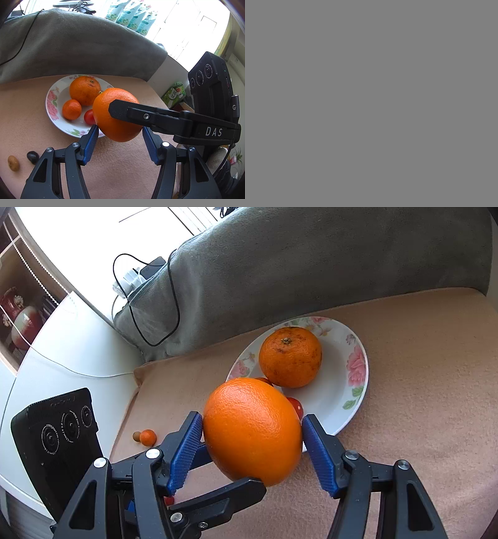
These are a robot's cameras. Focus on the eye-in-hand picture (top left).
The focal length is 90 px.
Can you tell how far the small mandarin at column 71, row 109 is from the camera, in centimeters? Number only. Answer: 15.7
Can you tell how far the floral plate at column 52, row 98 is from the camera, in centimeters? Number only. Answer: 16.0
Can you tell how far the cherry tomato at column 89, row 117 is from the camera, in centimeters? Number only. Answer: 17.3
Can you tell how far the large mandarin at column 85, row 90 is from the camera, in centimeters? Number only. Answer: 17.9
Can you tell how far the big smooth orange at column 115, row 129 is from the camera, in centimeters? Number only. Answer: 9.9
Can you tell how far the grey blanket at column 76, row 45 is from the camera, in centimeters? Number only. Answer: 17.9
